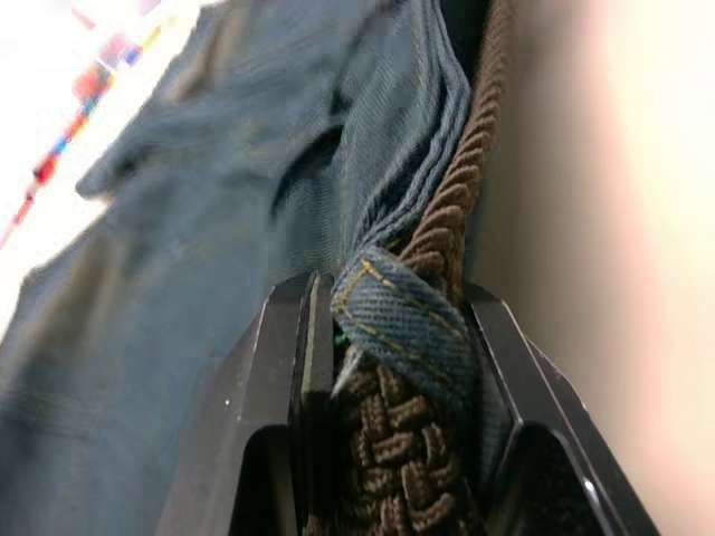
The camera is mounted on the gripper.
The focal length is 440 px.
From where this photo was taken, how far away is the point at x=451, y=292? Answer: 6.9 centimetres
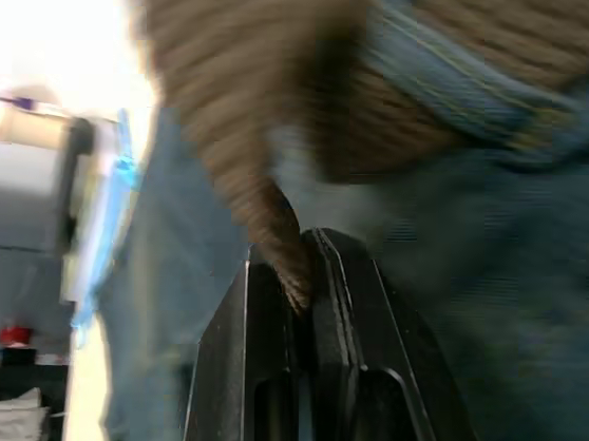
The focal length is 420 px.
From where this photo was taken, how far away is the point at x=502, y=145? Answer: 8.9 centimetres
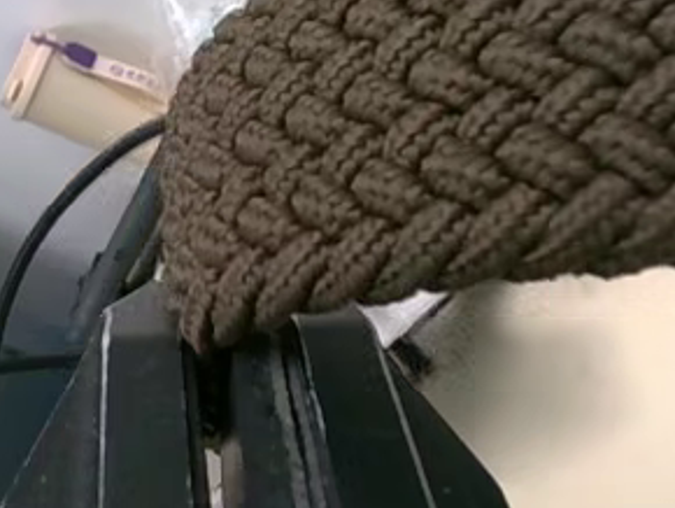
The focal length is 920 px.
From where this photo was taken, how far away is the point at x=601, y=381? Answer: 26.2 centimetres
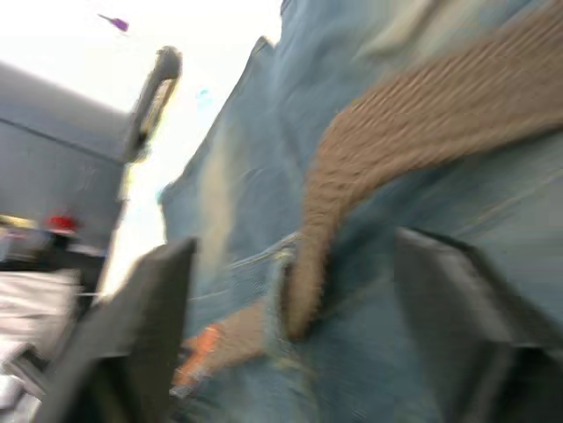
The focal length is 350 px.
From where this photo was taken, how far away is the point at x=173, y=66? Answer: 55.3 centimetres
